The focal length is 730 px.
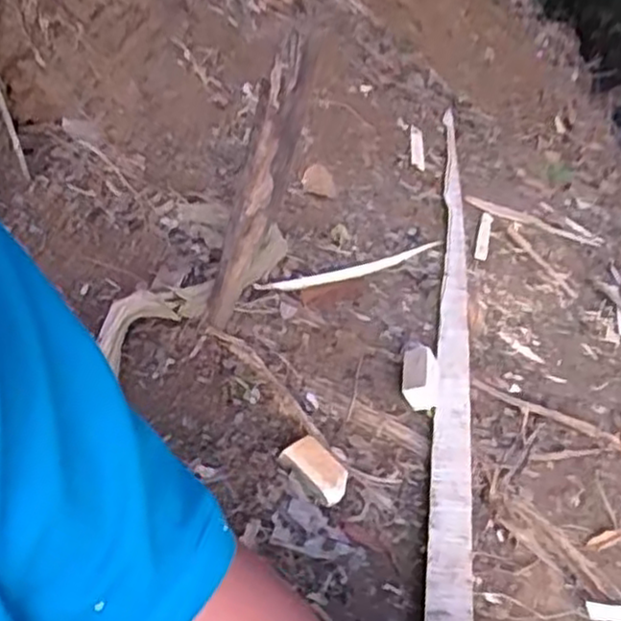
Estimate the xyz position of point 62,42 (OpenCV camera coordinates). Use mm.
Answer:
(-416, -448, 1261)

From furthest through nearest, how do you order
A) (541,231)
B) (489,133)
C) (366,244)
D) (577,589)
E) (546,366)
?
(489,133), (541,231), (366,244), (546,366), (577,589)

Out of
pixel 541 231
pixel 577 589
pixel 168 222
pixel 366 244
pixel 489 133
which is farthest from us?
pixel 489 133

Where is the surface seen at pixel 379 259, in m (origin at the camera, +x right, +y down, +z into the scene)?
(0.123, -0.089, 1.301)

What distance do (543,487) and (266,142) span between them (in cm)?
57.8

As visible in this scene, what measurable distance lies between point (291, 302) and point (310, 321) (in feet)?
0.135

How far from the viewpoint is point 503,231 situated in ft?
5.333

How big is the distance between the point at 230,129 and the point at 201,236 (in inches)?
19.55

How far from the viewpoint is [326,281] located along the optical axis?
1.192 meters

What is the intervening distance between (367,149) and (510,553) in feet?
3.675

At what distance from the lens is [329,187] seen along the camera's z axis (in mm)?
1519

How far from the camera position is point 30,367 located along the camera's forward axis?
9.35 inches

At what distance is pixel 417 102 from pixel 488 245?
97.1cm

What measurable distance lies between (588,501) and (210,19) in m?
1.333

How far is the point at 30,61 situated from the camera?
44.88 inches

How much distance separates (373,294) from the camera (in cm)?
123.7

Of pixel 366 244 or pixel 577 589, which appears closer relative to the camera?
pixel 577 589

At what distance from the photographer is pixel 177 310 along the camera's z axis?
955 mm

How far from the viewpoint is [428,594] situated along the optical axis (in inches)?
30.14

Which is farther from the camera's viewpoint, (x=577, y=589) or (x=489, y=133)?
(x=489, y=133)

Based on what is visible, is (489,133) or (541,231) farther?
(489,133)

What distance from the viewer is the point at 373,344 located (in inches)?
42.93

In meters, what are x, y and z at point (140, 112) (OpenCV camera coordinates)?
(-0.297, -0.344, 1.303)
